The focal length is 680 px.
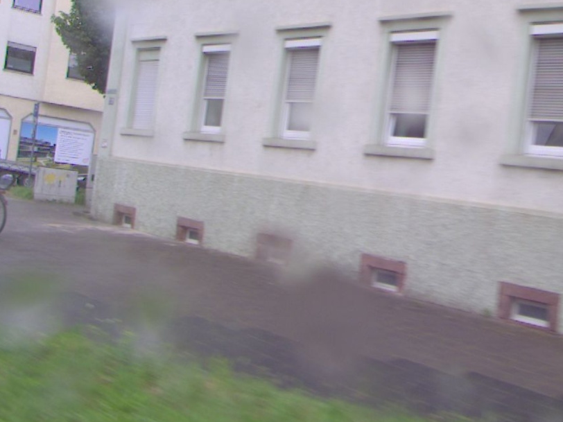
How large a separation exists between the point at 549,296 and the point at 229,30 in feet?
28.5

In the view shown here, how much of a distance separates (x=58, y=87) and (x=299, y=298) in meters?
28.5

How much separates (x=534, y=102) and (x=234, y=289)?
15.8 feet

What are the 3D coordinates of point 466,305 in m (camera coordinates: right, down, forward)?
(2.65, 1.32, 9.58)

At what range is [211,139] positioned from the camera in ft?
47.7

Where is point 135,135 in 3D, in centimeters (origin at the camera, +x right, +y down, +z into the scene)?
(-325, -169, 1679)

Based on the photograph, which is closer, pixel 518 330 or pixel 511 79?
pixel 518 330

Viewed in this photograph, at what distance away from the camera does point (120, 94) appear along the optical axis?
1745 centimetres

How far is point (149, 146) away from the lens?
53.7ft

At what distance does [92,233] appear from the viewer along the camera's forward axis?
1492 centimetres

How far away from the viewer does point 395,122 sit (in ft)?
36.6

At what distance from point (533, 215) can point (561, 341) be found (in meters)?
1.67

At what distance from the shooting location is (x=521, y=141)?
30.2 ft

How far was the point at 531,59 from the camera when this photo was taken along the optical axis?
29.9ft

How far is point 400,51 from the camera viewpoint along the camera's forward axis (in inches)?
436

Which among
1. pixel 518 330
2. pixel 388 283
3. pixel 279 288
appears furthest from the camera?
pixel 388 283

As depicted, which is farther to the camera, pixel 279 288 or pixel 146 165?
pixel 146 165

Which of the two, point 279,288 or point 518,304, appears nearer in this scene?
point 518,304

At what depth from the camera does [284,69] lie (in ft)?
43.1

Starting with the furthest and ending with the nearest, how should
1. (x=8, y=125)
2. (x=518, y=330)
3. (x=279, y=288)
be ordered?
(x=8, y=125) → (x=279, y=288) → (x=518, y=330)

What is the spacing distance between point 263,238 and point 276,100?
2.52 m

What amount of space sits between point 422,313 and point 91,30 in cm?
1791

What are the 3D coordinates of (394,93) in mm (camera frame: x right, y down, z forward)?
(1869, -1879, 11156)
